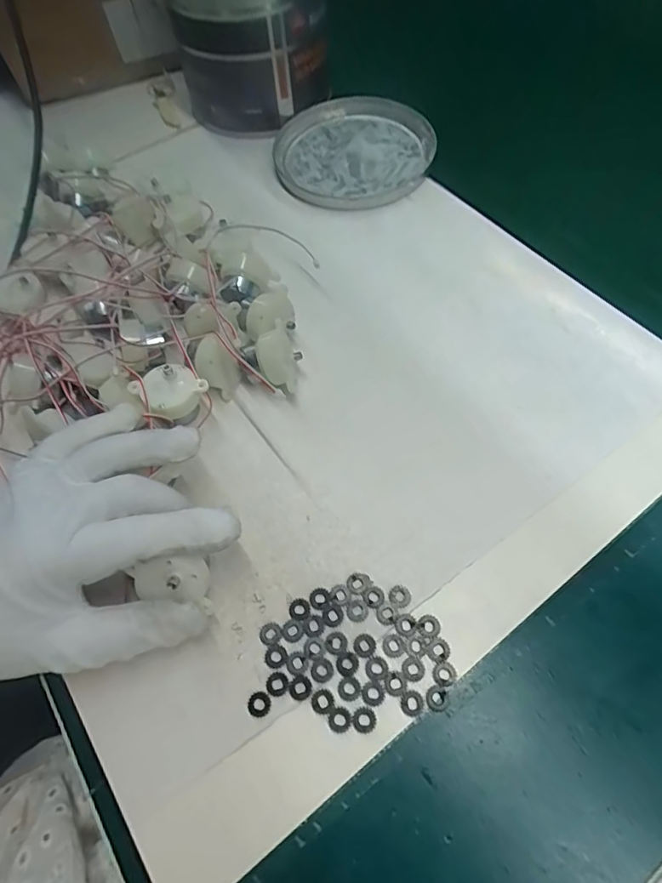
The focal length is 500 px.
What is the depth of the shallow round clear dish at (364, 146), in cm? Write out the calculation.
Opposite edges: (272, 150), (436, 150)
Physical size ≈ 13.7 cm
Size in the image = 436 - 272 = 164 px
Distance from the camera = focal length × physical size / size in the image = 500 × 13.7 / 164 = 41.8 cm
